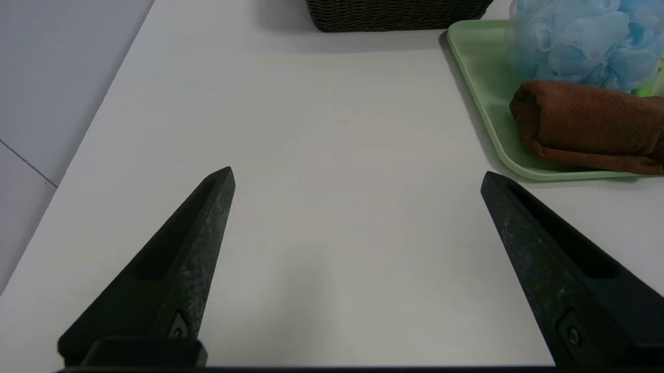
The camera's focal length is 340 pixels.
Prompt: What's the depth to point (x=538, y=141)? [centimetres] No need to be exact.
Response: 30 centimetres

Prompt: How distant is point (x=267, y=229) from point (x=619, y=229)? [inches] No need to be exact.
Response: 12 inches

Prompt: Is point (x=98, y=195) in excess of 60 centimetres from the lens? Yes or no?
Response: no

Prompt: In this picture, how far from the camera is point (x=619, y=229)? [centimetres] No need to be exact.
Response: 28 centimetres

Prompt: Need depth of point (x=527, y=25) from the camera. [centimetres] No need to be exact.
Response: 34 centimetres

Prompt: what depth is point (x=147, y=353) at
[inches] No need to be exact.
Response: 2 inches

